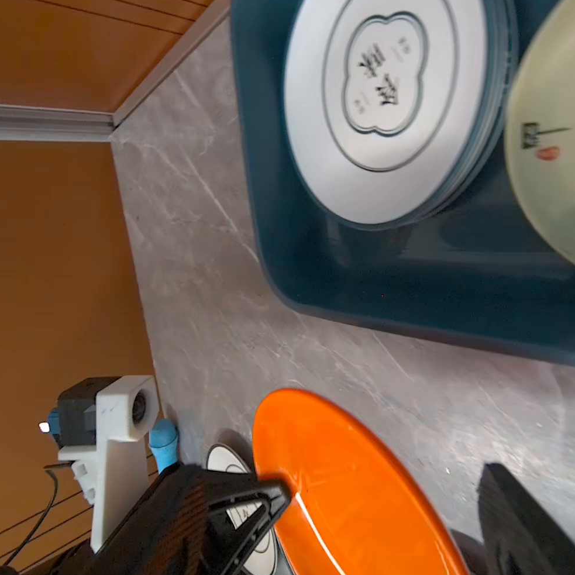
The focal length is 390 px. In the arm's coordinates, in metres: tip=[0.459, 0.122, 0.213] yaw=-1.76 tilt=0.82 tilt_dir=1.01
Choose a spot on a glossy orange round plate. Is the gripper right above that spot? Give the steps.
Glossy orange round plate: at (371, 551)
Going straight down, the gripper lands at: (532, 331)
Error right in the image ≈ -0.046 m
Error up in the image ≈ -0.105 m
Image right, in the arm's axes = (cos(yaw), sin(yaw)) = (cos(-1.76), sin(-1.76)) = (-0.188, -0.982)
Image up, in the arm's axes = (-sin(yaw), cos(yaw)) = (0.982, -0.188)
Move = error right × image right + error up × image up = -0.046 × (-0.188, -0.982) + (-0.105) × (0.982, -0.188) = (-0.094, 0.065) m
Target = tip + move = (0.459, 0.122) + (-0.094, 0.065) = (0.365, 0.187) m
Length of the move = √((-0.094)² + 0.065²) = 0.114 m
Lined up (within 0.02 m)? 0.114 ≥ 0.02, so no
